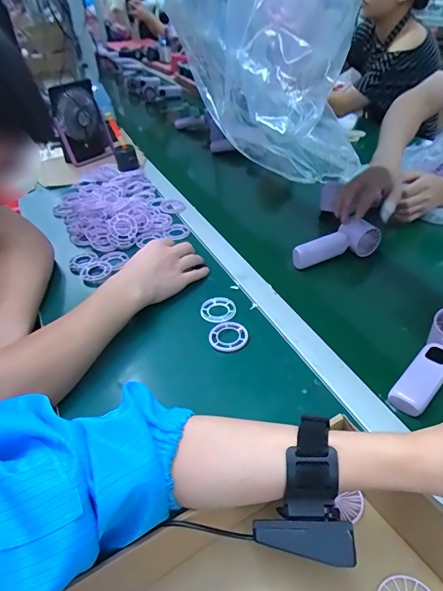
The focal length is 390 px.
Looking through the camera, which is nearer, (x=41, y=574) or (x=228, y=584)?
(x=41, y=574)

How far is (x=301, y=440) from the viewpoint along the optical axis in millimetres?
263

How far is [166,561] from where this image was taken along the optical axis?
31.2 cm

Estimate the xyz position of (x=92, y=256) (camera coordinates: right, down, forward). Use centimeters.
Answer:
(-23.1, -6.6, 73.1)

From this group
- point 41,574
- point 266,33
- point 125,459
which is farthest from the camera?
point 266,33

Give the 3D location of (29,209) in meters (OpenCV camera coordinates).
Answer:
(-0.478, -0.209, 1.039)

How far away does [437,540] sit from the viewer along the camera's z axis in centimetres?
30.1

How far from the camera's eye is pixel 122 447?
0.258 m

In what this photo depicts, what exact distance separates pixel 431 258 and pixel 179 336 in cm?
62.1

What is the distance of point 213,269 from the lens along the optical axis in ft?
2.274

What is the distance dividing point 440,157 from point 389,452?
0.847 meters

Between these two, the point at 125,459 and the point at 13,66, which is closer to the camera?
the point at 125,459

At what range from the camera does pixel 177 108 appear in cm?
200.8

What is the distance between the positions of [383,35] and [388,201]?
0.910 m

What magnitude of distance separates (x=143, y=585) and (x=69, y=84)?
3.708 ft

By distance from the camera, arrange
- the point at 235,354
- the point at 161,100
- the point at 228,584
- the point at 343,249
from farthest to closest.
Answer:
the point at 161,100, the point at 343,249, the point at 235,354, the point at 228,584

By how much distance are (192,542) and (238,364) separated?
0.229m

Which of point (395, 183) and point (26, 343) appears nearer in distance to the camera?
point (26, 343)

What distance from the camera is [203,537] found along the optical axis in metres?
0.326

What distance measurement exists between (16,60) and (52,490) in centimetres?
54.7

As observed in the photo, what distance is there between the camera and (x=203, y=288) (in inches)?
25.38

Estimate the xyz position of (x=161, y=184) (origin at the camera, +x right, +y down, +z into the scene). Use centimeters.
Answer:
(-15.6, -28.7, 108.8)

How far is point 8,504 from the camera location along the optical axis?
0.217 meters
